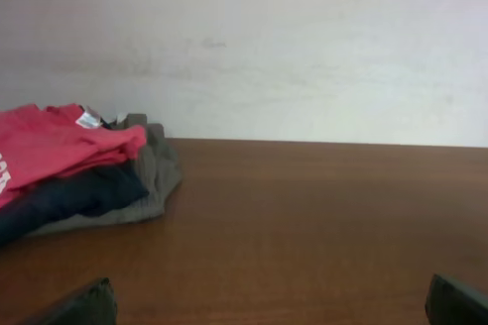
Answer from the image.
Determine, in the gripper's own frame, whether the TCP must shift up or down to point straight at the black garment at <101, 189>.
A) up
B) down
B)
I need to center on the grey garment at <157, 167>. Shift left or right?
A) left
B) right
A)
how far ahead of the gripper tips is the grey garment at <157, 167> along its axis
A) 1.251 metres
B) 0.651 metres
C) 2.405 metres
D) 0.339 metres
D)
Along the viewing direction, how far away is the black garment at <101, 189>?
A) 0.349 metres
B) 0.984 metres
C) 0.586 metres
A)
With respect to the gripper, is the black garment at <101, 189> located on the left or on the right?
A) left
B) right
A)
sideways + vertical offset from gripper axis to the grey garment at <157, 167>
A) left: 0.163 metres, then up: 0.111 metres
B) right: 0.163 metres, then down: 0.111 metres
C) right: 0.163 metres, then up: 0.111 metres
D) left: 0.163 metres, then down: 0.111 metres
D)
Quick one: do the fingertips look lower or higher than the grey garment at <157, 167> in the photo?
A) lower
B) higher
A)
